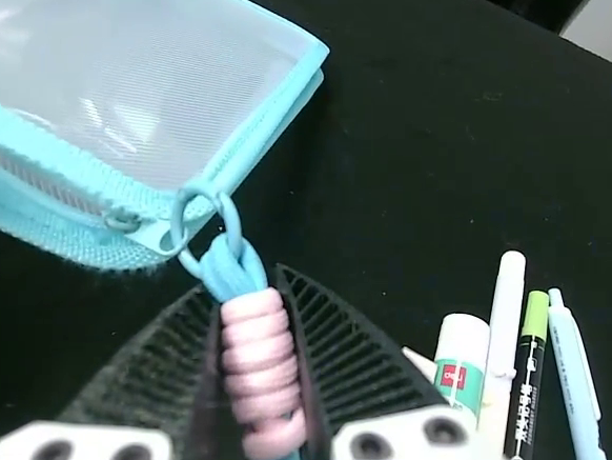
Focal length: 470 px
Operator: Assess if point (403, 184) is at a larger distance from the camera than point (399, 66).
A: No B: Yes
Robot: A: No
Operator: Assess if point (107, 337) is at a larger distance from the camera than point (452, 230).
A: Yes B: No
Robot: B: No
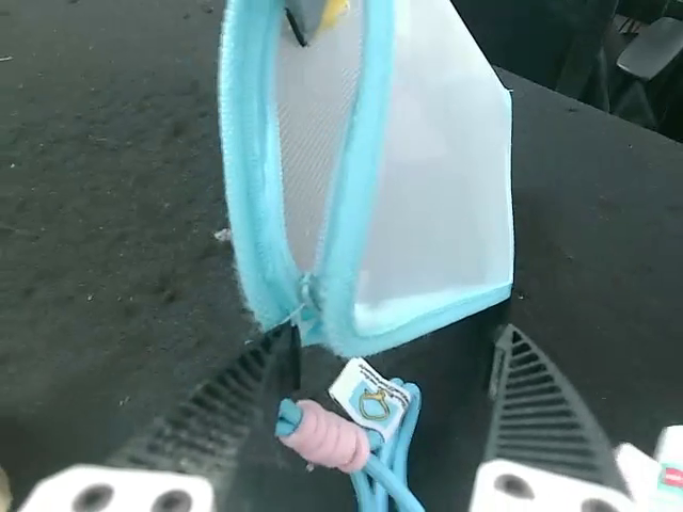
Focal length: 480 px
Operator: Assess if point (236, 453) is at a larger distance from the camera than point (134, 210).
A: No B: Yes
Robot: A: No
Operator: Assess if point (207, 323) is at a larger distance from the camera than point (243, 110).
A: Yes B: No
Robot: A: Yes
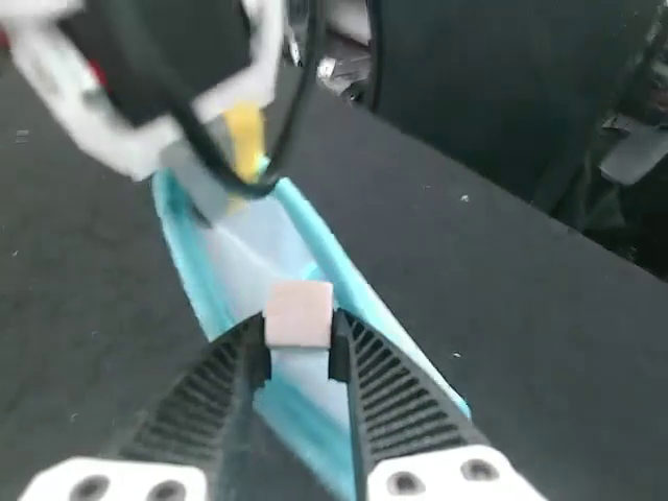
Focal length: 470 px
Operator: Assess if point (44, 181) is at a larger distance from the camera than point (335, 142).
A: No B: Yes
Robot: A: No
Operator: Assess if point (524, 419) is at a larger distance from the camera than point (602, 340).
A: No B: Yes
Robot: A: No
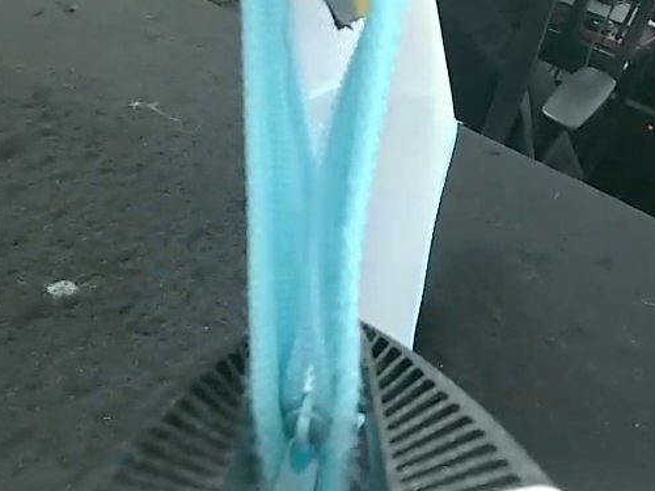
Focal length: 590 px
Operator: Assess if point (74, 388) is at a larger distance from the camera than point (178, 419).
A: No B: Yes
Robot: B: Yes
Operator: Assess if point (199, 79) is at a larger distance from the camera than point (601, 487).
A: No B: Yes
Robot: B: Yes
